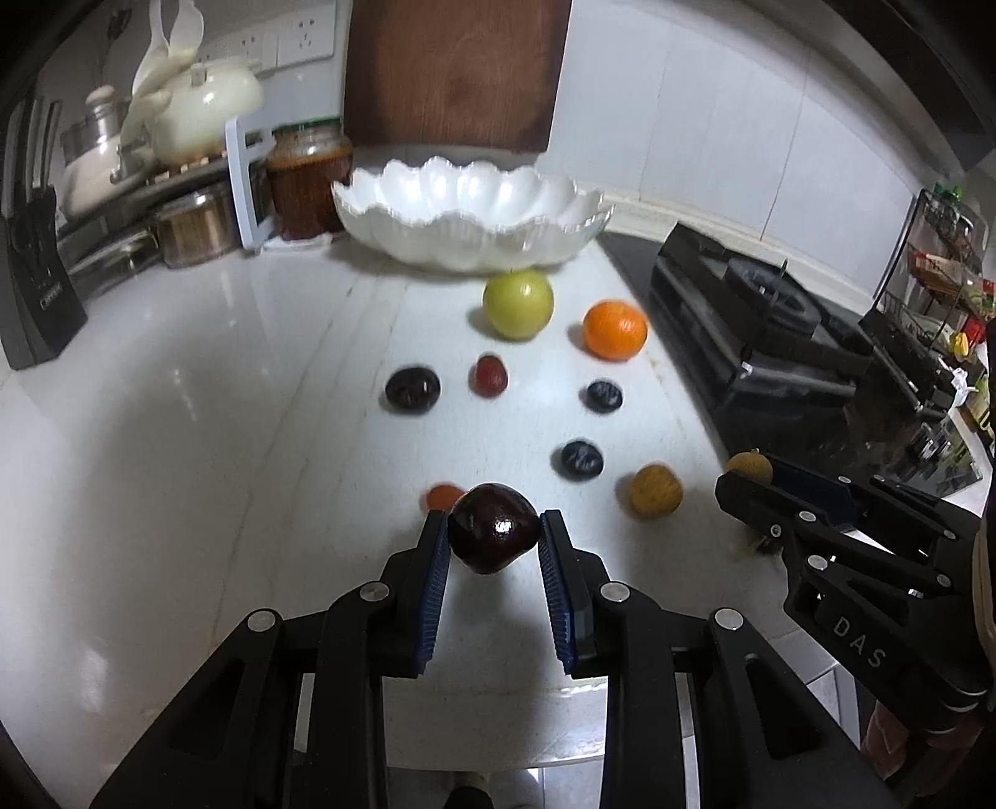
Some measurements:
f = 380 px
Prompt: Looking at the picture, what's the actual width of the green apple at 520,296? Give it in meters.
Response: Roughly 0.046 m

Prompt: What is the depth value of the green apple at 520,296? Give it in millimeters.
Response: Roughly 232 mm

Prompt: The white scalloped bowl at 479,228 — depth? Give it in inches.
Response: Roughly 9.7 in

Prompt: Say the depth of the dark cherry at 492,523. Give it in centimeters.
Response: Roughly 10.9 cm

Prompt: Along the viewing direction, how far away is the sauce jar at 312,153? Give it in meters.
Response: Roughly 0.290 m

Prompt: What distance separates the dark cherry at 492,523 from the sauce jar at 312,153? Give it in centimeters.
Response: Roughly 40.3 cm

